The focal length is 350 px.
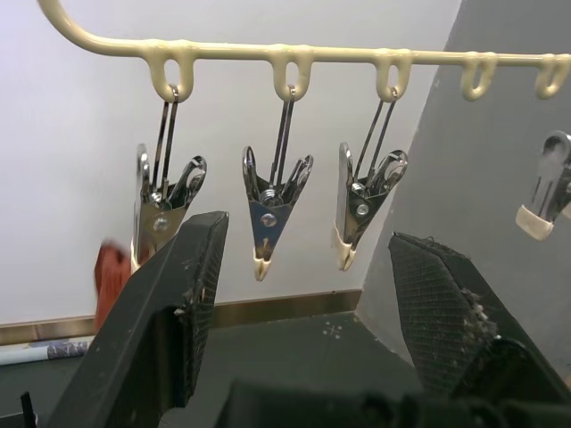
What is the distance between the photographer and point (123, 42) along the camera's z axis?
0.146m

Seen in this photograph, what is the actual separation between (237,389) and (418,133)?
79.3cm

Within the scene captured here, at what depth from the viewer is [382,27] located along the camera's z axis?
612mm

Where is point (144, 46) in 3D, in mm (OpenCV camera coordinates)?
(-60, -72, 147)

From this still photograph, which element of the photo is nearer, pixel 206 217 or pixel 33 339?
pixel 206 217

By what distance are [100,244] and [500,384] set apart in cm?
71.6

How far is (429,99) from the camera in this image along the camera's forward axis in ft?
2.380

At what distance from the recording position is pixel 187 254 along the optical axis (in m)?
0.074

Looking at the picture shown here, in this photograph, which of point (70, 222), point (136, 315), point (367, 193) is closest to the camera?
point (136, 315)

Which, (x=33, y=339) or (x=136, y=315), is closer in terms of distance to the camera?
(x=136, y=315)

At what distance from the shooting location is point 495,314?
0.218 feet

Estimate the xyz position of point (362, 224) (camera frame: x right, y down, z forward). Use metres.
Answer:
(0.050, 0.006, 0.226)

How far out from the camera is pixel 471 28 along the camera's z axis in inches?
25.84

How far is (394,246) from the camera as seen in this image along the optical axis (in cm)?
10.7

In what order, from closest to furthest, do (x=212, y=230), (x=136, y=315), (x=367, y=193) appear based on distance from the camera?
(x=136, y=315)
(x=212, y=230)
(x=367, y=193)

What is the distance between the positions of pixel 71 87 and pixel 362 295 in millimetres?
813

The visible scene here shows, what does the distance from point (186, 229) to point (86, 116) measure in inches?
21.99

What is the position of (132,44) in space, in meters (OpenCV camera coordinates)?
(-0.065, -0.073, 0.147)

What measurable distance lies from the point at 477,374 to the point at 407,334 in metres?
0.025

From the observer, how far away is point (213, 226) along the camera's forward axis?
0.086 meters

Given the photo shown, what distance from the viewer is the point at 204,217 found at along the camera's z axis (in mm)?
93

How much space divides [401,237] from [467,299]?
1.45 inches

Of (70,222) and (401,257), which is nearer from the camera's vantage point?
(401,257)
